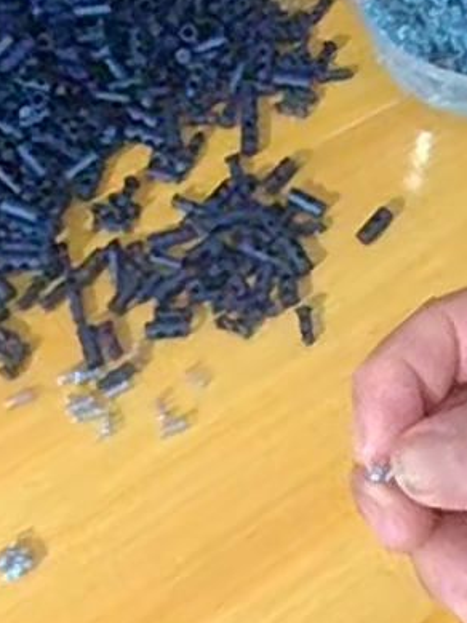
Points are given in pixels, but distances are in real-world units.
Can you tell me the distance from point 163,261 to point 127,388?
5.8 cm

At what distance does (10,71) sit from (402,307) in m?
0.20

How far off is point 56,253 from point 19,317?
0.03m

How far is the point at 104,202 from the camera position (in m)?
0.49

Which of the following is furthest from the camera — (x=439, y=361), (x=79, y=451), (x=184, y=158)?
(x=184, y=158)

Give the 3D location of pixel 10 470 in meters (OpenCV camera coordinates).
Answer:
(-0.088, 0.062, 0.446)

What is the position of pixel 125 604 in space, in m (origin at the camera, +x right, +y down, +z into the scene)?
(-0.041, 0.112, 0.433)

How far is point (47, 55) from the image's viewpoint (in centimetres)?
48.8

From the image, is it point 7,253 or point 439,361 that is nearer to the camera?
point 439,361

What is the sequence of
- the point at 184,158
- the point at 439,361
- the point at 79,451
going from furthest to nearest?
the point at 184,158 > the point at 79,451 > the point at 439,361

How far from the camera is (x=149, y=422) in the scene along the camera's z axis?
0.45 metres

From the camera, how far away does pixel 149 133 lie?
496 mm

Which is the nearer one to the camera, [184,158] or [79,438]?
[79,438]

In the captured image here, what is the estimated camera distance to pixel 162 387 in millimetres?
453

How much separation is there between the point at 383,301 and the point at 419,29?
0.14m

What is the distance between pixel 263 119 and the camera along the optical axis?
499 mm

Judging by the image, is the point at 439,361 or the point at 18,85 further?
the point at 18,85

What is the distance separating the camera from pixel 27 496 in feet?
1.45

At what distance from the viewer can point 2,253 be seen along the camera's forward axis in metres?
0.48

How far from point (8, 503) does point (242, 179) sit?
16.8cm

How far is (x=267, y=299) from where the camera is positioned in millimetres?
462

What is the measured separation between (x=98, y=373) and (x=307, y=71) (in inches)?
6.88

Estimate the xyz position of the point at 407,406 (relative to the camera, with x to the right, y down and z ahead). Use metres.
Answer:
(0.042, 0.023, 0.261)
